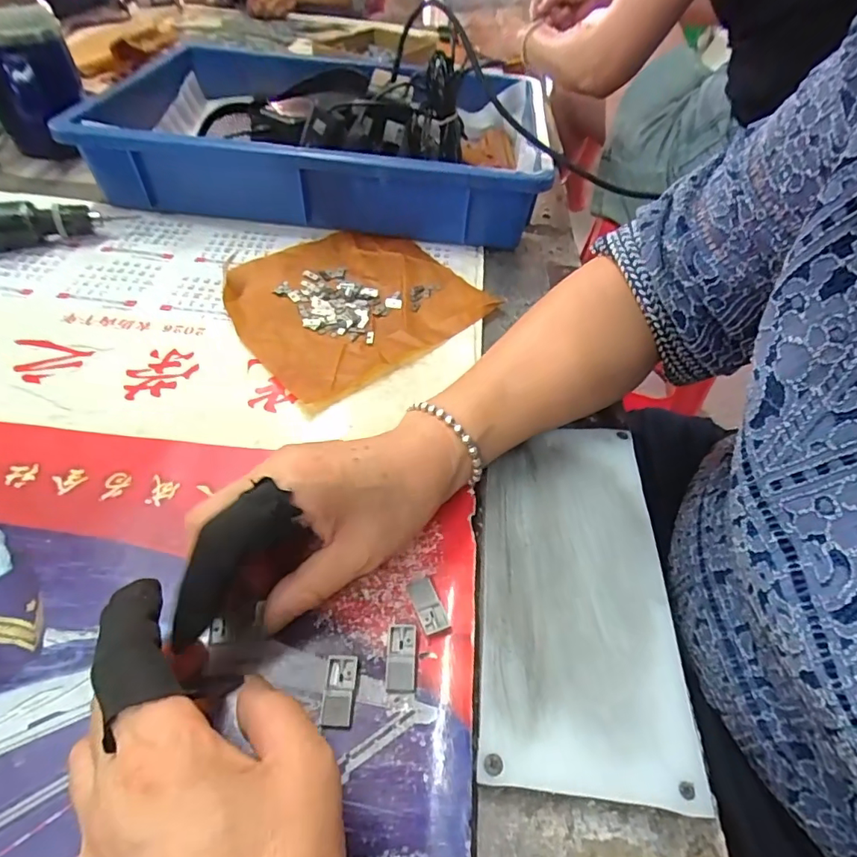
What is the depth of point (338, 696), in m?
0.230
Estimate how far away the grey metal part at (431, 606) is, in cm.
25.8
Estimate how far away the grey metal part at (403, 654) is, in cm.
24.1
